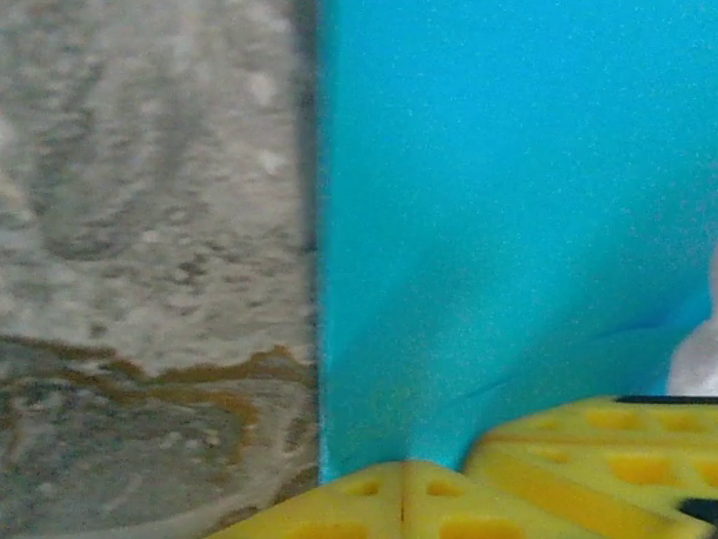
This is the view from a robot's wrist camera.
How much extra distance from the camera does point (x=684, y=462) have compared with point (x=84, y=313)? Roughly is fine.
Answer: 33 mm
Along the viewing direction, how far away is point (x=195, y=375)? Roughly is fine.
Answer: 61 mm
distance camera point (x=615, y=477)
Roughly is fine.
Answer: 81 mm
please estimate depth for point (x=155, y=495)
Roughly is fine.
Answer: 66 mm
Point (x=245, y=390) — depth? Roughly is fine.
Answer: 66 mm
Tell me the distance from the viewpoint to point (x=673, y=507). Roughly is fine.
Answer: 72 mm
